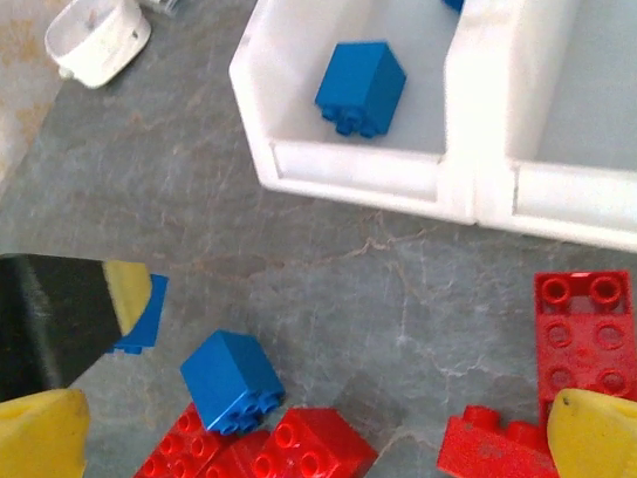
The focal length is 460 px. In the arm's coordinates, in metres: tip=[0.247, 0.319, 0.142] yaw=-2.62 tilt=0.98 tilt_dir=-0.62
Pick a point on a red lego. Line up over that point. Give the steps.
Red lego: at (586, 334)
Where the gripper would land: (454, 421)
Offset right in the image ≈ 0.048 m
Offset up in the image ≈ 0.029 m
Image right, in the arm's axes = (cos(yaw), sin(yaw)) = (cos(-2.62), sin(-2.62)) = (-0.867, -0.498)
Image up, in the arm's axes = (-sin(yaw), cos(yaw)) = (0.498, -0.867)
Move = offset right * image right + offset up * image up = 0.048 * (-0.867, -0.498) + 0.029 * (0.498, -0.867) = (-0.027, -0.049) m
Goal = tip + move = (0.247, 0.319) + (-0.027, -0.049) = (0.220, 0.270) m
Distance to move = sqrt((-0.027)^2 + (-0.049)^2) = 0.056 m
Lined up before the move (within 0.02 m)? 0.056 >= 0.02, so no
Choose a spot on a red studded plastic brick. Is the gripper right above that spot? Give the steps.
Red studded plastic brick: at (315, 459)
Where the gripper would land: (454, 421)
Offset right in the image ≈ -0.054 m
Offset up in the image ≈ -0.013 m
Image right, in the arm's axes = (cos(yaw), sin(yaw)) = (cos(-2.62), sin(-2.62)) = (-0.867, -0.498)
Image up, in the arm's axes = (-sin(yaw), cos(yaw)) = (0.498, -0.867)
Move = offset right * image right + offset up * image up = -0.054 * (-0.867, -0.498) + (-0.013) * (0.498, -0.867) = (0.040, 0.038) m
Goal = tip + move = (0.247, 0.319) + (0.040, 0.038) = (0.287, 0.357) m
Distance to move = sqrt(0.040^2 + 0.038^2) = 0.055 m
Lined up (within 0.02 m)? 0.055 >= 0.02, so no
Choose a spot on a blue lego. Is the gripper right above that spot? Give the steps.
Blue lego: at (362, 86)
Where the gripper would land: (454, 421)
Offset right in the image ≈ -0.027 m
Offset up in the image ≈ 0.161 m
Image right, in the arm's axes = (cos(yaw), sin(yaw)) = (cos(-2.62), sin(-2.62)) = (-0.867, -0.498)
Image up, in the arm's axes = (-sin(yaw), cos(yaw)) = (0.498, -0.867)
Move = offset right * image right + offset up * image up = -0.027 * (-0.867, -0.498) + 0.161 * (0.498, -0.867) = (0.104, -0.126) m
Goal = tip + move = (0.247, 0.319) + (0.104, -0.126) = (0.351, 0.193) m
Distance to move = sqrt(0.104^2 + (-0.126)^2) = 0.163 m
Lined up (within 0.02 m)? 0.163 >= 0.02, so no
